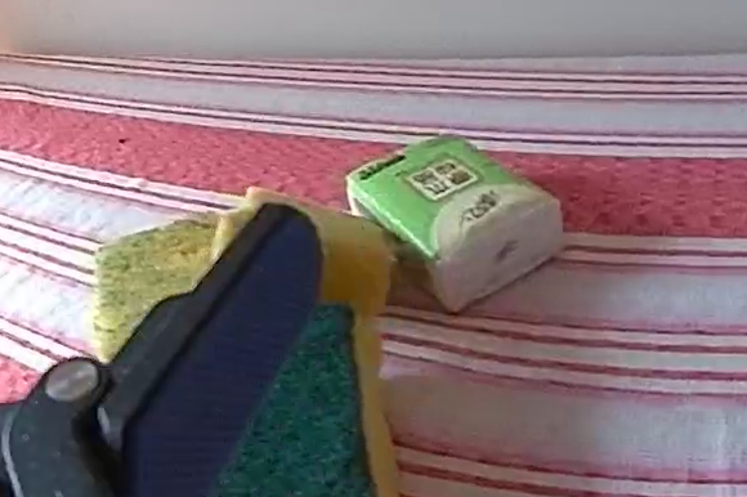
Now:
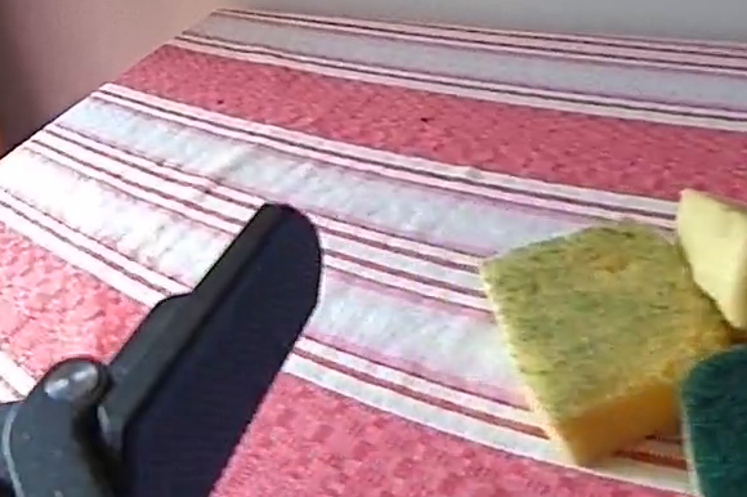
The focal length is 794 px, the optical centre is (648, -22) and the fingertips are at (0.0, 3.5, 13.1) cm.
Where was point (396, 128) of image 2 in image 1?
[99, 148]
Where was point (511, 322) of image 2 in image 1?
[102, 293]
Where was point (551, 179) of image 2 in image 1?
[200, 187]
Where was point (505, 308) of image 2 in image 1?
[101, 282]
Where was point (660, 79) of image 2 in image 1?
[322, 97]
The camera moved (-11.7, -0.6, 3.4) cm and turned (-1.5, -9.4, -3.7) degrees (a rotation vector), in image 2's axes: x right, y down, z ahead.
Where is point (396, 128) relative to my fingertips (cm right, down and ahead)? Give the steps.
In image 1: (99, 148)
Lens distortion: too large to triangulate
Depth by eye ≈ 34.3 cm
Right of the camera ≈ -11.5 cm
Down from the camera ≈ 6.8 cm
From the fingertips = (right, down, depth) − fingertips = (-11.5, 6.8, 34.3) − (0.0, 3.5, 13.1) = (-11.5, 3.3, 21.2) cm
Between the fingers? no
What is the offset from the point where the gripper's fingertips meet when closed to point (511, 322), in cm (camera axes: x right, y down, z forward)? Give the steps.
In image 1: (102, 293)
Lens distortion: too large to triangulate
Depth by eye ≈ 20.3 cm
Right of the camera ≈ -3.8 cm
Down from the camera ≈ 9.5 cm
From the fingertips = (right, down, depth) − fingertips = (-3.8, 9.5, 20.3) − (0.0, 3.5, 13.1) = (-3.8, 6.0, 7.2) cm
Between the fingers? no
